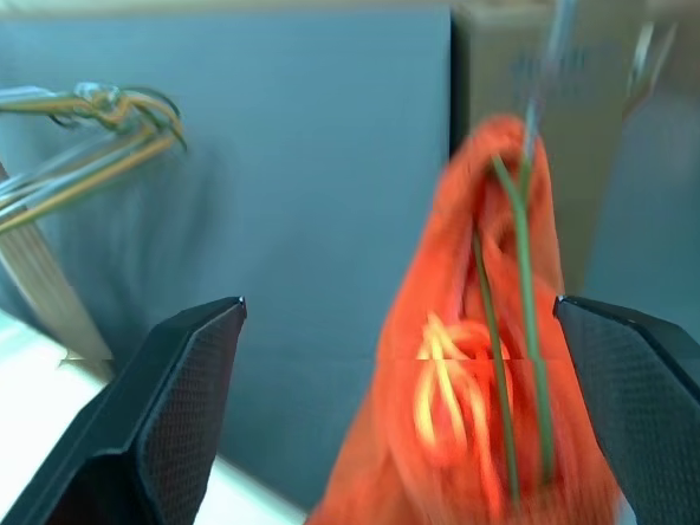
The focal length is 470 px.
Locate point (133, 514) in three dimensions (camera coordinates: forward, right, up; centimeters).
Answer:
(6.2, -2.9, -3.4)

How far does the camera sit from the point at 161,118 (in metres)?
0.483

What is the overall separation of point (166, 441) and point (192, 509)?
0.056 ft

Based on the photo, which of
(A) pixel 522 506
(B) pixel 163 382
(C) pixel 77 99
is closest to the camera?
(B) pixel 163 382

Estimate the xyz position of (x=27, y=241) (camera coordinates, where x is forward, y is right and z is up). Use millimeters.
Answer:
(465, -326, 21)

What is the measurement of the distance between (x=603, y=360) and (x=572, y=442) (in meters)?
0.021

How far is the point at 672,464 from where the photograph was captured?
68mm

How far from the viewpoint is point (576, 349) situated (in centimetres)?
10.0

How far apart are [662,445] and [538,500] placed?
3.1 centimetres

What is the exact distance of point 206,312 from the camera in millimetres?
89

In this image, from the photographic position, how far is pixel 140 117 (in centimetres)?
47.8

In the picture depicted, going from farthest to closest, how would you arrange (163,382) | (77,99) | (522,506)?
(77,99) → (522,506) → (163,382)

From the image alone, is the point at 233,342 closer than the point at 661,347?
No

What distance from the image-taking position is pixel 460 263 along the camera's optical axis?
13.2 centimetres

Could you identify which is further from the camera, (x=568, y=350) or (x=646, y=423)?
(x=568, y=350)

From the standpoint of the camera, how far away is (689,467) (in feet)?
0.211

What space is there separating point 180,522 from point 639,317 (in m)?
0.084

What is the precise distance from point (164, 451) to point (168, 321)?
26 millimetres

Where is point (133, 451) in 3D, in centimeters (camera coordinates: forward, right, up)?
(5.8, -2.8, -2.4)

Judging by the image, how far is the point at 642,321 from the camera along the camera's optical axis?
8.0 cm

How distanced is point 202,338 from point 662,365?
0.074 metres

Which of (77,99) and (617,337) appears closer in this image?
(617,337)

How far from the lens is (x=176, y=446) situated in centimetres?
6.8
